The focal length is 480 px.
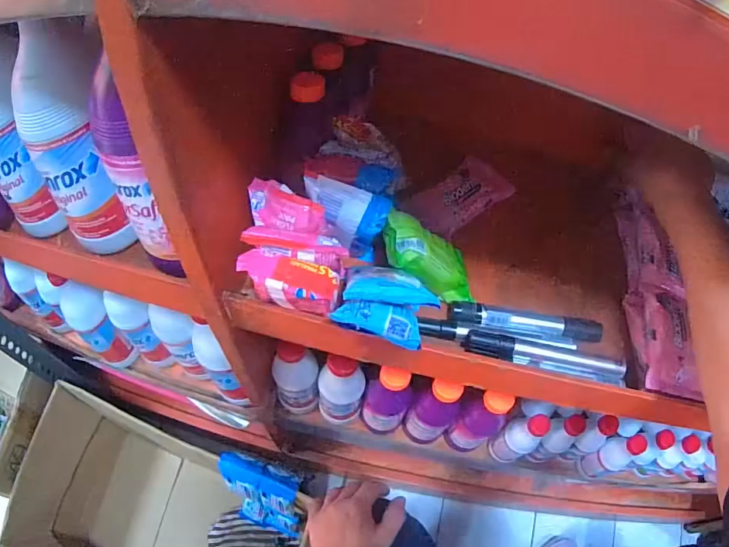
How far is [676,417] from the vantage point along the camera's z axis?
31.4 cm

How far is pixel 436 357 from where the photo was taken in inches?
13.38

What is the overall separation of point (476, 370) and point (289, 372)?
0.241 m

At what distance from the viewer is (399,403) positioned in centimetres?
51.6

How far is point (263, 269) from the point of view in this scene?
0.288 metres

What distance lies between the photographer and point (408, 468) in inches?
31.85

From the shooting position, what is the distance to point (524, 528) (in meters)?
0.827

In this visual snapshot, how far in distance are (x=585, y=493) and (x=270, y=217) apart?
0.825m

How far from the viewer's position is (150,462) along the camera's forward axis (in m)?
0.842

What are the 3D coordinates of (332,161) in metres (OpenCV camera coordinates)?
(-0.024, -0.080, 0.335)

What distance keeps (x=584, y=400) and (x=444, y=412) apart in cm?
19.5

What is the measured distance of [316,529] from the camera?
44.2cm

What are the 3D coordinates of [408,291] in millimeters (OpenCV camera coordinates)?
(28, 11, 305)

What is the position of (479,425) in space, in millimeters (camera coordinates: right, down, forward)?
(128, 173, 509)

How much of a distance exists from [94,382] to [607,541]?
107.7 centimetres

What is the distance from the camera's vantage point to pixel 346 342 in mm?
362
